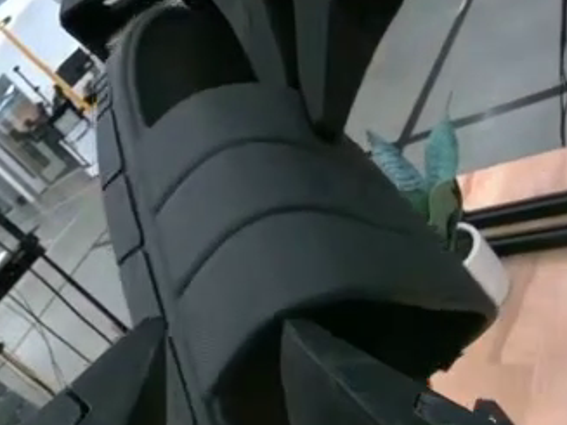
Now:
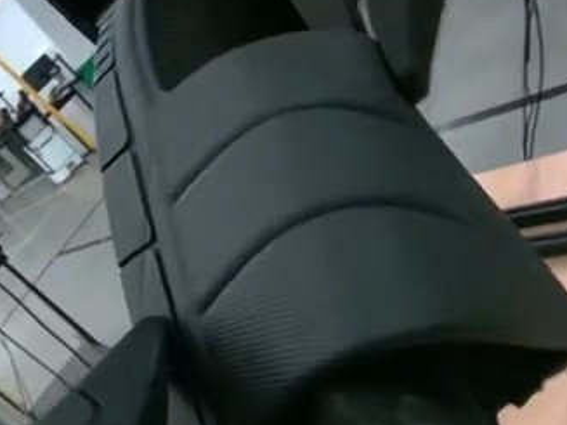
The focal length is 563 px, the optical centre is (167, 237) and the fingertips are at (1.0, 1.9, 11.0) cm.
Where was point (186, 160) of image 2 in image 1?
[164, 181]
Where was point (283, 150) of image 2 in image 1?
[232, 173]
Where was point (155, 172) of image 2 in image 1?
[142, 190]
